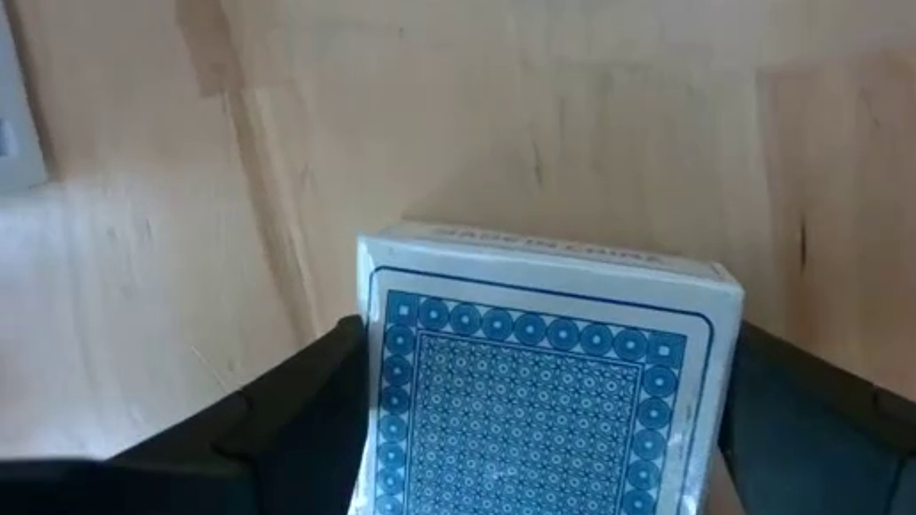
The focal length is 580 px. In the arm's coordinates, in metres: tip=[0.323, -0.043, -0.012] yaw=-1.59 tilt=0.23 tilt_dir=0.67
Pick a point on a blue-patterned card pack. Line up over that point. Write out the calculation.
Blue-patterned card pack: at (551, 345)
Where the gripper would land: (540, 338)
Error right in the image ~ 0.003 m
Error up in the image ~ 0.006 m
Image right, in the arm's axes = (cos(yaw), sin(yaw)) = (cos(-1.59), sin(-1.59)) = (-0.019, -1.000)
Image up, in the arm's axes = (-sin(yaw), cos(yaw)) = (1.000, -0.019)
Move = error right * image right + error up * image up = 0.003 * (-0.019, -1.000) + 0.006 * (1.000, -0.019) = (0.006, -0.003) m
Goal = tip + move = (0.323, -0.043) + (0.006, -0.003) = (0.329, -0.046) m
Length of the move = sqrt(0.006**2 + (-0.003)**2) = 0.007 m
Lined up before moving (within 0.02 m)? 0.007 < 0.02, so yes
